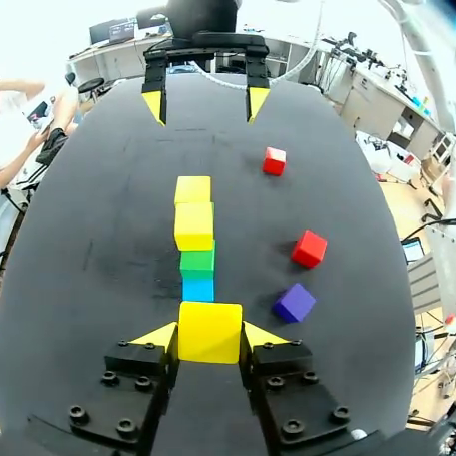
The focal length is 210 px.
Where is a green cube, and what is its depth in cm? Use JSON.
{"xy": [196, 263], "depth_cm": 18.3}
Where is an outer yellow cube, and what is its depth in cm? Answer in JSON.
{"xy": [192, 189], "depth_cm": 18.3}
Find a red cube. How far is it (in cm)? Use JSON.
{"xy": [309, 253], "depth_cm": 22.1}
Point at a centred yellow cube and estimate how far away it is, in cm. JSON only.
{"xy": [208, 325], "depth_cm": 10.2}
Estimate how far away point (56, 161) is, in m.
0.340
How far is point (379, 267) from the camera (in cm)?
24.2
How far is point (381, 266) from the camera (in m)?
0.242
